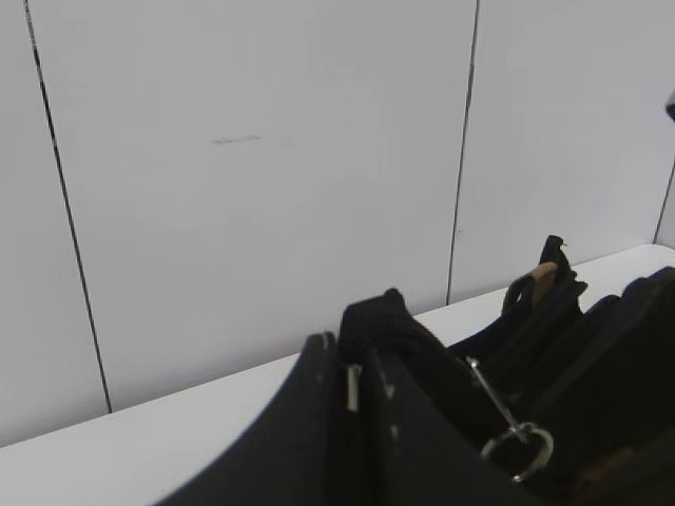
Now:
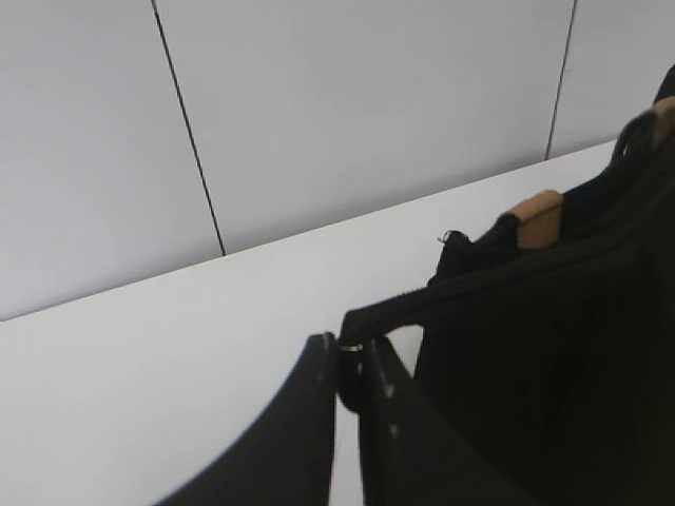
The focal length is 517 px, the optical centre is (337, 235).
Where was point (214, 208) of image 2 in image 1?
[102, 357]
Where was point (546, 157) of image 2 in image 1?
[447, 302]
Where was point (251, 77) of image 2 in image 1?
[154, 226]
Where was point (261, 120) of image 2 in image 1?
[162, 267]
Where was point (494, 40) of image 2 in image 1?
[391, 199]
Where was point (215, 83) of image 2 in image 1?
[115, 231]
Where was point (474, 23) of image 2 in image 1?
[372, 185]
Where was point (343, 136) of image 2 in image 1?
[248, 283]
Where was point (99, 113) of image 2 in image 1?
out of view
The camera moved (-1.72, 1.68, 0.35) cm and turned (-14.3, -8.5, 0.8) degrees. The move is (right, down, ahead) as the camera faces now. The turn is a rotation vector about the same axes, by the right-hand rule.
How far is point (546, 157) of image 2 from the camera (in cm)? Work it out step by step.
Same point in image 1: (447, 302)
Lens distortion: small
Corrected for the turn = (447, 302) rotated by (14.3, 8.5, -0.8) degrees = (531, 170)
Parallax in x = 531 - 546 = -15 px
Pixels from centre = 531 - 337 = 194 px
Depth = (focal length * move right - pixels from centre * move ahead) / parallax = (517 * (-1.72) - 194 * 0.35) / (-15) = (-889.24 - 67.9) / (-15) = -957.14 / (-15) = 63.8 cm
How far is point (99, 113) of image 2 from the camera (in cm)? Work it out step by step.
Same point in image 1: out of view, so can't triangulate
Depth by eye: about 41.3 cm
